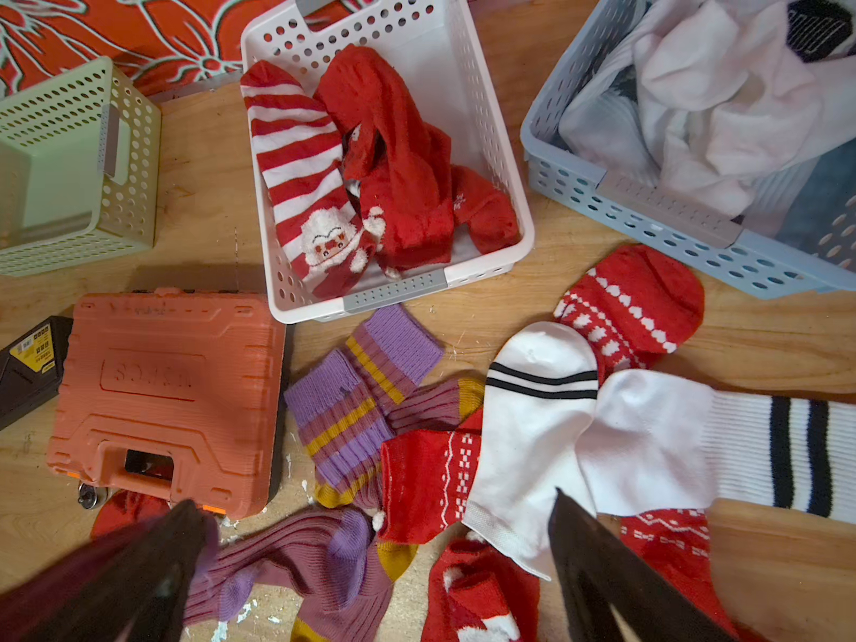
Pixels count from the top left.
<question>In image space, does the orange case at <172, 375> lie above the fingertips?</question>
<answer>yes</answer>
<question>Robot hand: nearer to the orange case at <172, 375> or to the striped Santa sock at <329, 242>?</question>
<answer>the striped Santa sock</answer>
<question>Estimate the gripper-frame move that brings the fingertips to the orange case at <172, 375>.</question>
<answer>left by 8.1 inches; down by 4.9 inches; forward by 9.0 inches</answer>
